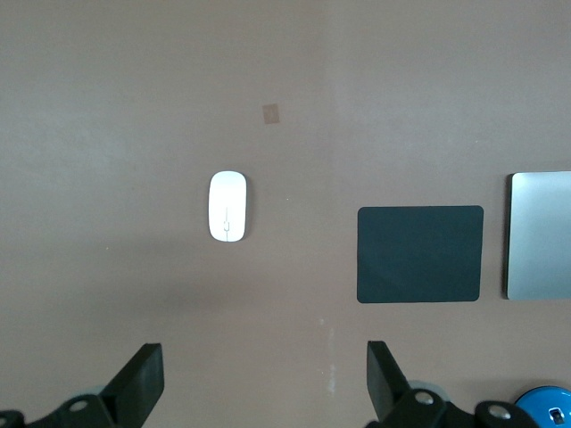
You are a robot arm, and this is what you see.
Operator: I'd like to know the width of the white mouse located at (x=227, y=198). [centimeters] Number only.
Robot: 5.8
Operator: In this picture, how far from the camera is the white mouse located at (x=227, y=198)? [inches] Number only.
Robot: 21.4
